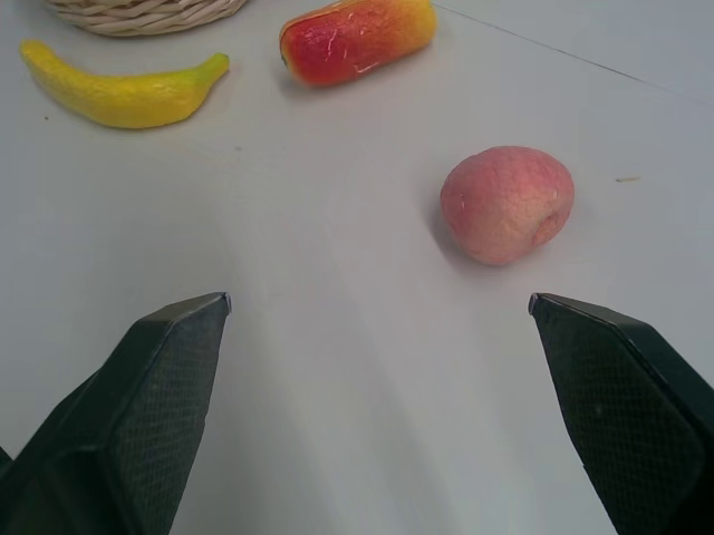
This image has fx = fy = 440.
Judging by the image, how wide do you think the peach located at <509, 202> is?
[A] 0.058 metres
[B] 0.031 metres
A
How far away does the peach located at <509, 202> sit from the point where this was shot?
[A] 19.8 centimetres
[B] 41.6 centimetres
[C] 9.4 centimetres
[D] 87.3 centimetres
A
